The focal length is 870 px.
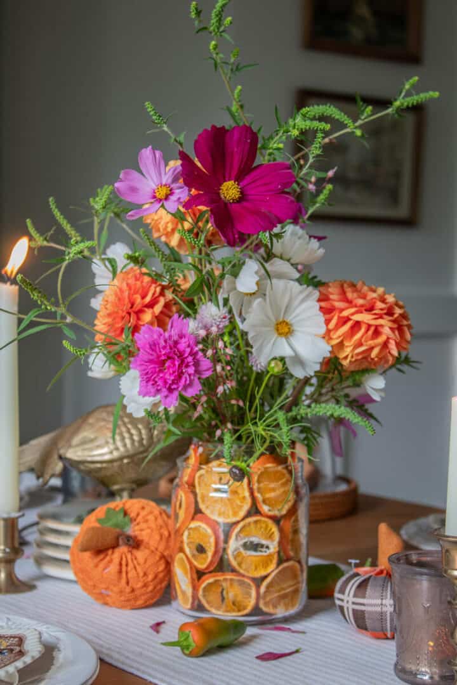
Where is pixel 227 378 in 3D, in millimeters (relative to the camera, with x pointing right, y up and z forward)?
(-1, -31, 762)

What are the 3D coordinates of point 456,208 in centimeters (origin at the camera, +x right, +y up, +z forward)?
(88, 52, 337)

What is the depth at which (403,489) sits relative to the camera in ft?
10.9

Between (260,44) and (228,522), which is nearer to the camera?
(228,522)

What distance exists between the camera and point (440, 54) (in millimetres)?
3250

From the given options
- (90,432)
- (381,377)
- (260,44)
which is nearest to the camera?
(381,377)

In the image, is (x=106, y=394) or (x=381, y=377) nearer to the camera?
(x=381, y=377)

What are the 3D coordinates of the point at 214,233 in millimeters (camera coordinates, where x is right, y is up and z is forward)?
(-13, 102, 818)

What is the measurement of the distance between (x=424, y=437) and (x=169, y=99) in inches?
62.8

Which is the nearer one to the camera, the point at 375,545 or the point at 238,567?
the point at 238,567

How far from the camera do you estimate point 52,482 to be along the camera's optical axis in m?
1.49

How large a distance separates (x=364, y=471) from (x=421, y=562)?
2.57 metres

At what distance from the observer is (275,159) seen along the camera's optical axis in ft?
2.60

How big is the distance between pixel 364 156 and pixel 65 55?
1187 millimetres

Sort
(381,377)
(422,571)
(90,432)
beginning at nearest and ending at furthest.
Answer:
(422,571), (381,377), (90,432)

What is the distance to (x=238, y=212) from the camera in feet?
2.32

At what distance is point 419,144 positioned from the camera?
10.4ft

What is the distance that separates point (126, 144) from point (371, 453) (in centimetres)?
145

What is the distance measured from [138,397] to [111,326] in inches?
3.0

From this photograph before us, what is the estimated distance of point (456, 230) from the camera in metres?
3.39

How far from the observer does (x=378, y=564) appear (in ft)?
2.79

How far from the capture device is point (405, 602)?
2.24 feet

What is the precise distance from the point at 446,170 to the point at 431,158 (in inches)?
3.6
